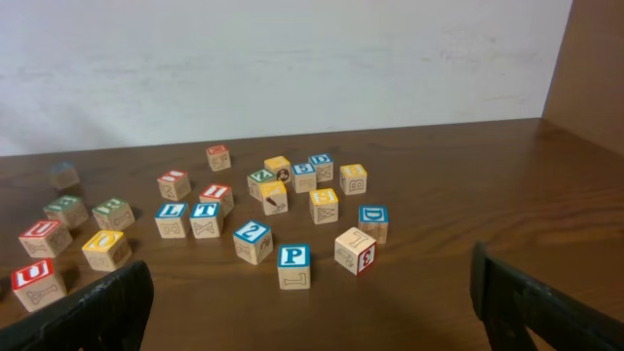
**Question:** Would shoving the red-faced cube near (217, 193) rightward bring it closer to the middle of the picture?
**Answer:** yes

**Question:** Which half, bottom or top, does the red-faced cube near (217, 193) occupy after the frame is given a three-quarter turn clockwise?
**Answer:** bottom

